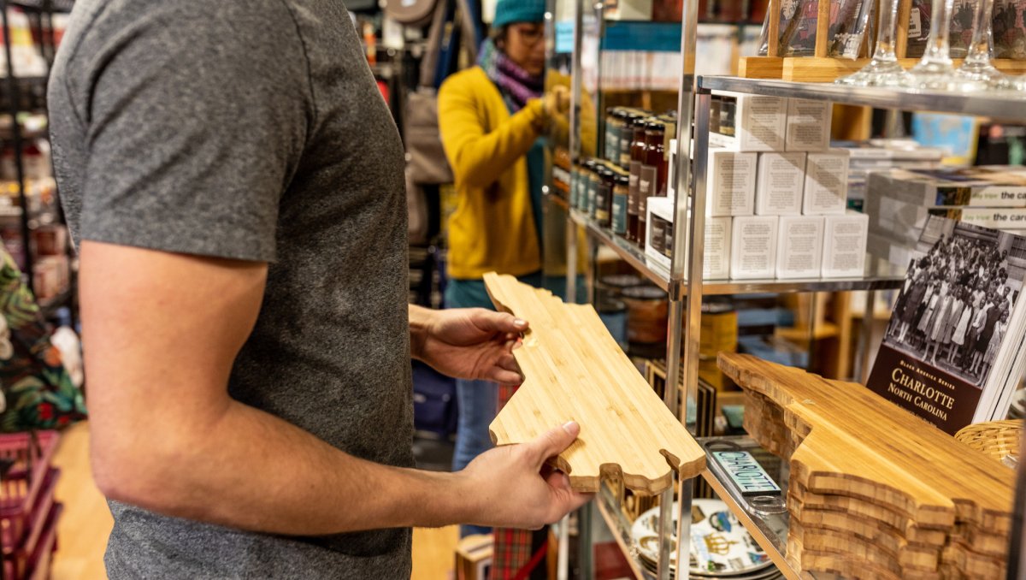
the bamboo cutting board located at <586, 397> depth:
1.40 m
